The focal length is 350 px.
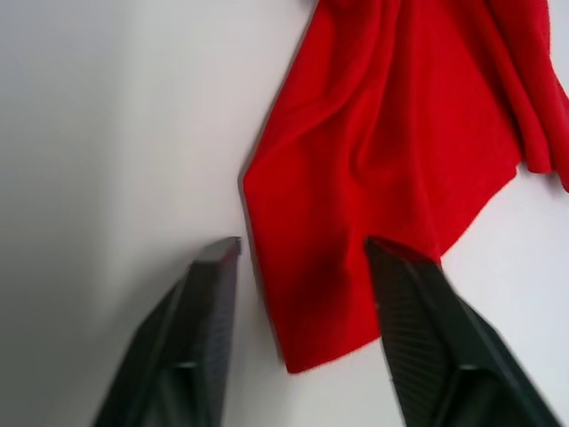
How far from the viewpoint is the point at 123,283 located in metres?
0.089

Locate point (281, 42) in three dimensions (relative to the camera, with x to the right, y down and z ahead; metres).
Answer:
(-0.001, -0.059, 0.122)

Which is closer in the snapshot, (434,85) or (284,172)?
(284,172)

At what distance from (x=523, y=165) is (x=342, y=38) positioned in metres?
0.126

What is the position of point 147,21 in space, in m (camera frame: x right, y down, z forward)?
(-0.041, -0.056, 0.103)

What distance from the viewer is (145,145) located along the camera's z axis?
0.097 metres

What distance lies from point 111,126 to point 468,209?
0.460 ft

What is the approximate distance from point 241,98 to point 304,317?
7.1 cm

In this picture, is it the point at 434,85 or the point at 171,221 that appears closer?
the point at 171,221

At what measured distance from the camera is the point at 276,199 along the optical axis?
0.360 ft

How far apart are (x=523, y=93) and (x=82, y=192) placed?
0.201 meters

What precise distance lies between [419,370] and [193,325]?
44mm

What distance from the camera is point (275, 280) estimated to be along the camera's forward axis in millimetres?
104

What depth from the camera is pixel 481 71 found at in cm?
17.8

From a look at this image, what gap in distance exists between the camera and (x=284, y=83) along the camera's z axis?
119 mm

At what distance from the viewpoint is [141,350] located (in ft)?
0.203

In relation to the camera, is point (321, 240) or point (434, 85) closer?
point (321, 240)

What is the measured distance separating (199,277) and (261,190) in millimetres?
43

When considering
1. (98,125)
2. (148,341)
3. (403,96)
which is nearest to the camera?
(148,341)

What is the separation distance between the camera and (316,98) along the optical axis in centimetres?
11.9

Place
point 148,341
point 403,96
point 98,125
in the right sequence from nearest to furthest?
point 148,341 < point 98,125 < point 403,96

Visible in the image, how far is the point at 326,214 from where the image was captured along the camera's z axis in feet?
0.365

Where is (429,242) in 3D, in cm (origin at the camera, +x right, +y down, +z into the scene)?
(5.2, 1.1, 12.6)
